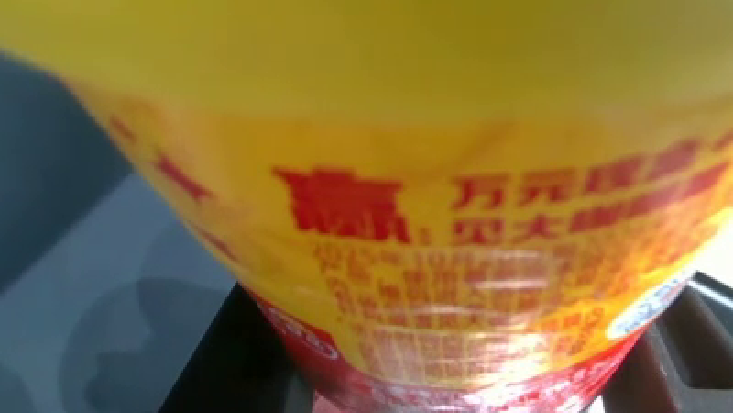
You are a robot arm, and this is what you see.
[INFO] the spot at (x=0, y=109) z-depth: 33.0 cm.
[INFO] camera range to the spot at (x=72, y=155): 31.9 cm.
[INFO] line length the spot at (x=21, y=239) to the spot at (x=171, y=281): 7.2 cm.
[INFO] the spot at (x=103, y=412) camera range: 24.4 cm.
